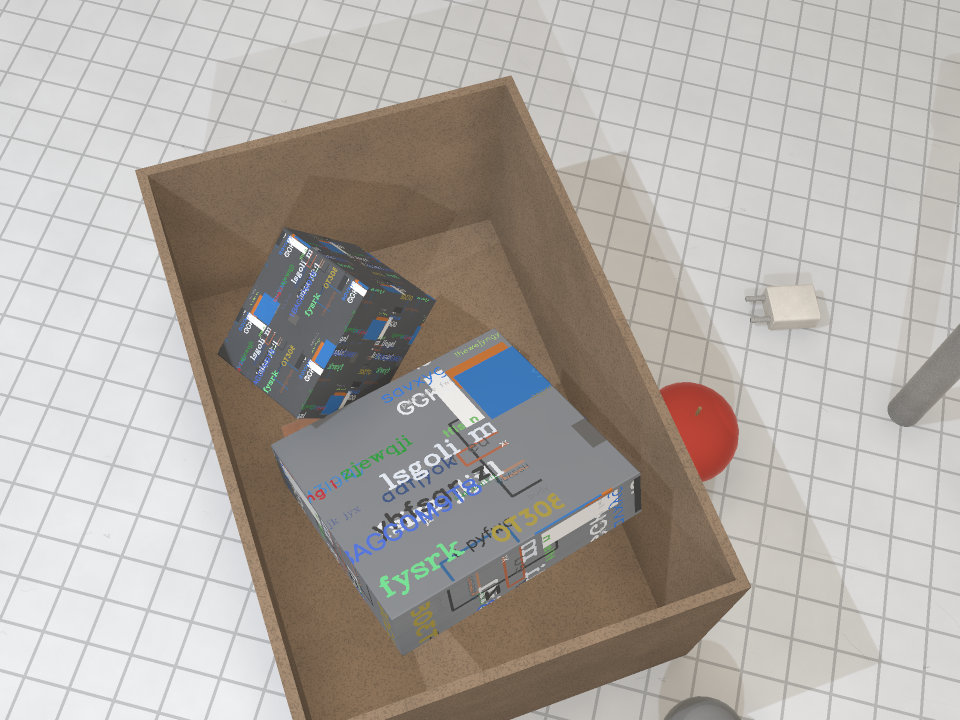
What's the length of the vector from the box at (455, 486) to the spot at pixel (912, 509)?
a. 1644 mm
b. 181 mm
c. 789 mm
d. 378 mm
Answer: d
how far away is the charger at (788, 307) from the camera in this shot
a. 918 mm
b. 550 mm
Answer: a
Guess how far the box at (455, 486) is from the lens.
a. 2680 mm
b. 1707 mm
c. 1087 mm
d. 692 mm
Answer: d
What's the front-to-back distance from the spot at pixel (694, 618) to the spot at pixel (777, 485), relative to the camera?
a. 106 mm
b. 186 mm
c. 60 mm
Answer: b
